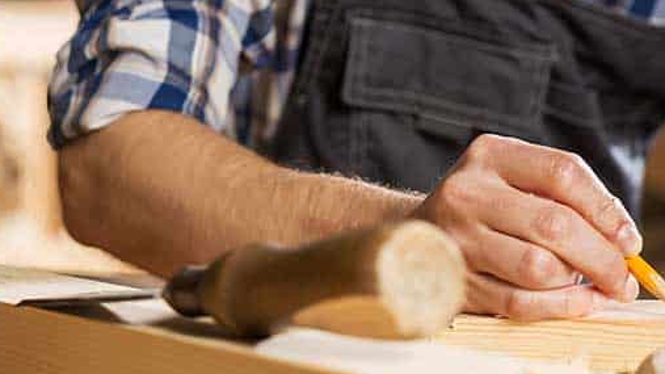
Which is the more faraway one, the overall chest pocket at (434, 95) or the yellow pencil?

The overall chest pocket.

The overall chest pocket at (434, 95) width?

About 15.4 cm.

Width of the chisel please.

About 3.9 cm.

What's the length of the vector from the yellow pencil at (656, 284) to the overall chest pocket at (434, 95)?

About 37.4 cm.

